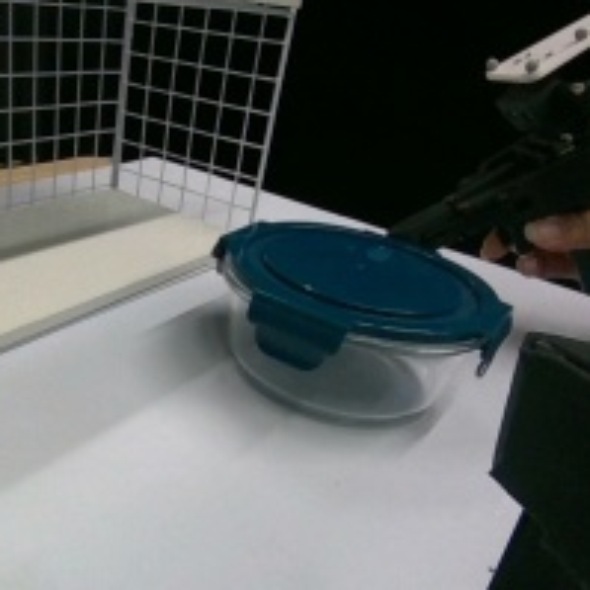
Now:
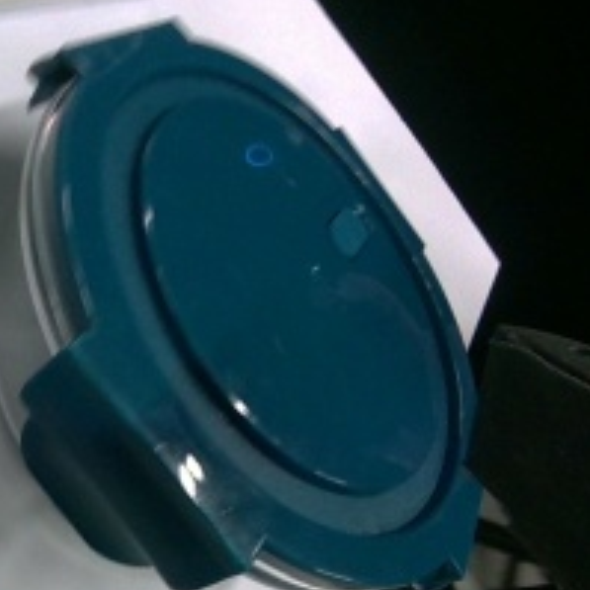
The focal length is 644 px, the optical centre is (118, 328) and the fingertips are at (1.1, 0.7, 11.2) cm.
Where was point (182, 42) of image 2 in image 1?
[268, 225]
